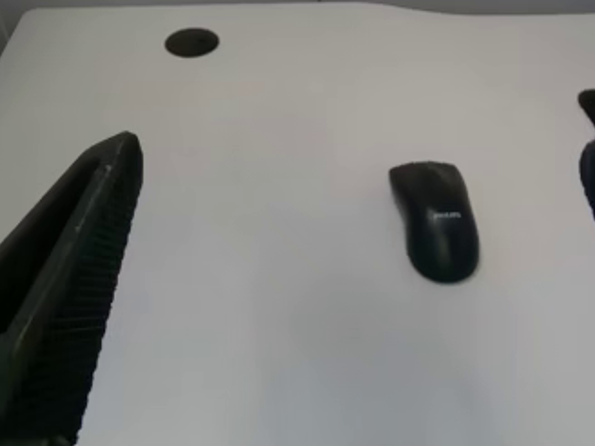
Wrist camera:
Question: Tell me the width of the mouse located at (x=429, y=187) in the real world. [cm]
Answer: 5.1

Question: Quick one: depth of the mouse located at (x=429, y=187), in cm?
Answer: 45.4

